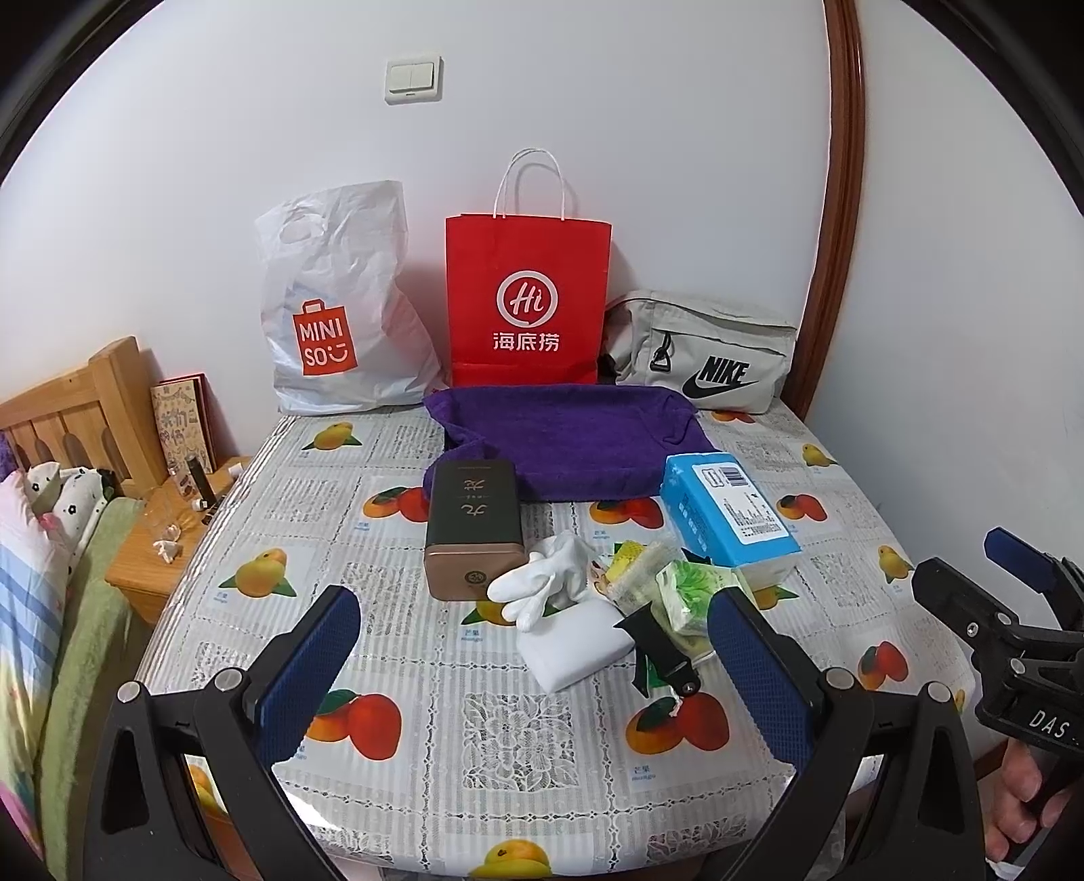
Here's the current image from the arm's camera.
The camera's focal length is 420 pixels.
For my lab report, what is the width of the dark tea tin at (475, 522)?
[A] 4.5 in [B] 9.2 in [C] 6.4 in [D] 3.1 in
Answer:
D
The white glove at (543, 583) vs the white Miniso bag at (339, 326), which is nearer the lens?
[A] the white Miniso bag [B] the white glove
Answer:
B
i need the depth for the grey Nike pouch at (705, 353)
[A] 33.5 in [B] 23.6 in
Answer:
B
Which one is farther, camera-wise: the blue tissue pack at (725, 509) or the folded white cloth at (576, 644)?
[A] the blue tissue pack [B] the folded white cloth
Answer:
A
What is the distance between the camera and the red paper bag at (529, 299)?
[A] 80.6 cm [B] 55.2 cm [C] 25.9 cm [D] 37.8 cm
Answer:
B
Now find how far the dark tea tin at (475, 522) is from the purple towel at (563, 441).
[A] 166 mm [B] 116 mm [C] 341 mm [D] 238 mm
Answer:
D
